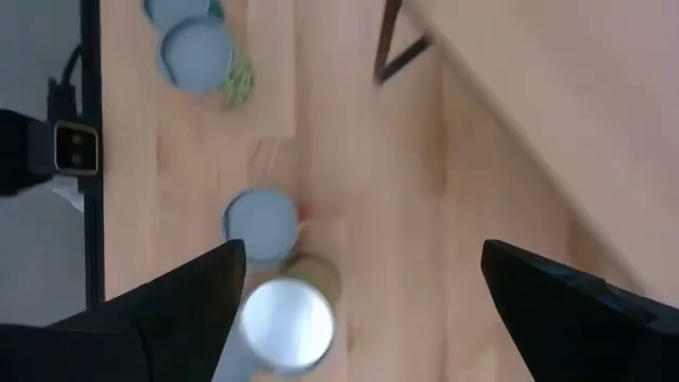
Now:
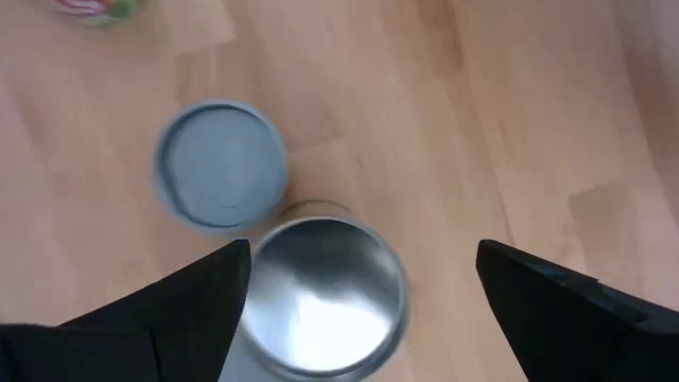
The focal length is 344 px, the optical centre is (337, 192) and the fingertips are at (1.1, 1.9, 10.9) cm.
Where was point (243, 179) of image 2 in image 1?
[269, 236]
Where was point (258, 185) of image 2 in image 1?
[277, 240]
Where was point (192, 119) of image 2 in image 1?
[251, 194]
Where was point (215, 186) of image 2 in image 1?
[252, 235]
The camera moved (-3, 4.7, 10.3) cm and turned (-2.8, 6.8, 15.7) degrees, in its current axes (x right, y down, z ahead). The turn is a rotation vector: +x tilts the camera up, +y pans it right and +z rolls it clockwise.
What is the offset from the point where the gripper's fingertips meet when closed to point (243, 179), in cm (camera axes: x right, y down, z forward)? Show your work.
In image 1: (269, 236)
Lens distortion: small
With the camera's turn undone = (269, 236) rotated by (2.8, -6.8, -15.7) degrees = (239, 243)
Disparity in y = 243 - 179 = 64 px
Pixels from centre = 243 - 192 = 51 px
Depth = (focal length * move down - pixels from centre * move ahead) / disparity = (344 * 4.7 - 51 * 10.3) / 64 = (1616.8 - 525.3) / 64 = 1091.5 / 64 = 17.1 cm
Right of the camera = (x - centre x) * depth / focal length = (243 - 337) * 17.1 / 344 = -4.7 cm
Down from the camera = (y - centre y) * depth / focal length = (179 - 192) * 17.1 / 344 = -0.6 cm
Offset = (right, down, depth) - fingertips = (-4.7, -0.6, 17.1) - (1.1, 1.9, 10.9) = (-5.8, -2.5, 6.2) cm
Is that point where the fingertips would close? no
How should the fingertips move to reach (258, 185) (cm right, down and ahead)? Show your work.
In image 1: (277, 240)
Lens distortion: small
With the camera's turn undone = (277, 240) rotated by (2.8, -6.8, -15.7) degrees = (248, 244)
Disparity in y = 244 - 185 = 59 px
Pixels from centre = 244 - 192 = 52 px
Depth = (focal length * move down - pixels from centre * move ahead) / disparity = (344 * 4.7 - 52 * 10.3) / 59 = (1616.8 - 535.6) / 59 = 1081.2 / 59 = 18.3 cm
Right of the camera = (x - centre x) * depth / focal length = (258 - 337) * 18.3 / 344 = -4.2 cm
Down from the camera = (y - centre y) * depth / focal length = (185 - 192) * 18.3 / 344 = -0.4 cm
Offset = (right, down, depth) - fingertips = (-4.2, -0.4, 18.3) - (1.1, 1.9, 10.9) = (-5.3, -2.3, 7.4) cm
Is that point where the fingertips would close? no
